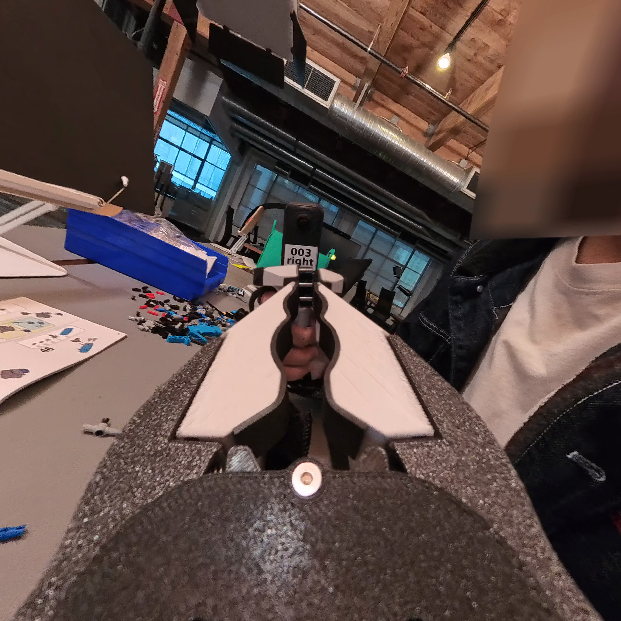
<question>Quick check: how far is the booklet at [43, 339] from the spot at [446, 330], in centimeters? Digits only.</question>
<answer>47</answer>
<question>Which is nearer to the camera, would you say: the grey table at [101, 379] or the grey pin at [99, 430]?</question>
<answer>grey pin</answer>
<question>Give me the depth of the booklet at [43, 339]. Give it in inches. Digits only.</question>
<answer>11</answer>
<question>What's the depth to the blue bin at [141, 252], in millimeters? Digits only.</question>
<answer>536</answer>
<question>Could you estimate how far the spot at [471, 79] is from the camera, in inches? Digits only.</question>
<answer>114</answer>
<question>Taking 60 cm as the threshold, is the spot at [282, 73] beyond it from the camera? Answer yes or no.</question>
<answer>Yes.</answer>
